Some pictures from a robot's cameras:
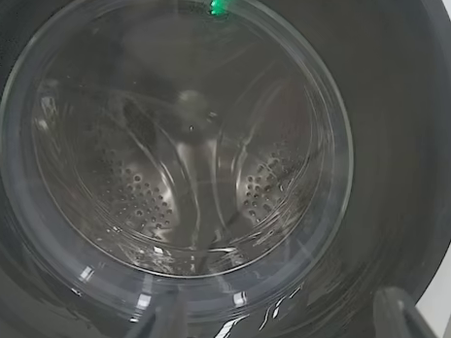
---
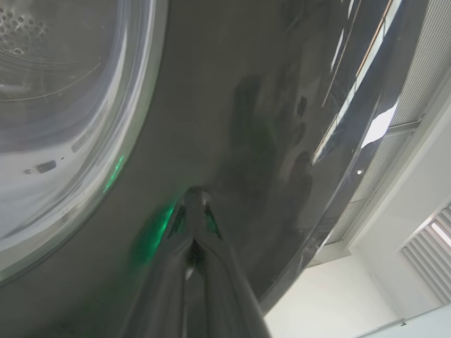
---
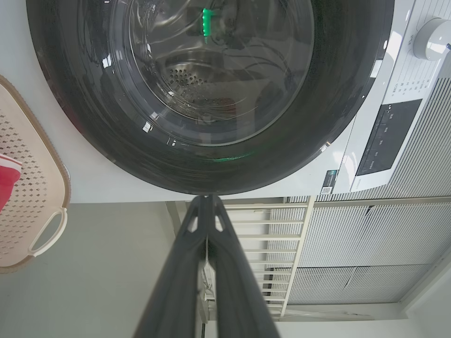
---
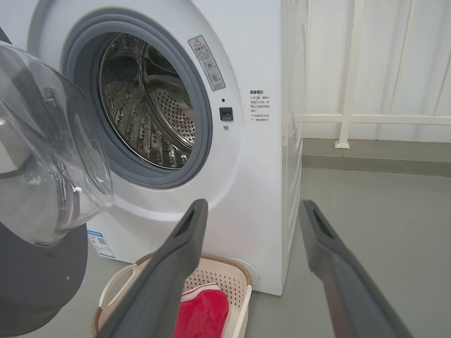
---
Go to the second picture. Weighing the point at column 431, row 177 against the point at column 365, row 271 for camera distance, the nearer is the point at column 431, row 177.
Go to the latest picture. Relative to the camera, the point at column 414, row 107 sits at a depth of 107.7 cm.
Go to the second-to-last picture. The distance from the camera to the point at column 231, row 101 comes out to 43.4 cm.
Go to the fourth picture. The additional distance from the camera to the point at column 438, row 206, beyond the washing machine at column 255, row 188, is 37.2 cm.
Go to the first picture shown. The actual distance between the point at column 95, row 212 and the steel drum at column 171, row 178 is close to 8.1 cm.
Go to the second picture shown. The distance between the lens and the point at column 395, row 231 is 254.5 cm.
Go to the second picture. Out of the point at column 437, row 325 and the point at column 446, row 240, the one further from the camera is the point at column 446, row 240.
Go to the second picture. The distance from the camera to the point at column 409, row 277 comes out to 246.7 cm.
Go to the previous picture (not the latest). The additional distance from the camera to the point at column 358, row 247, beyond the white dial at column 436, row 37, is 180.5 cm.
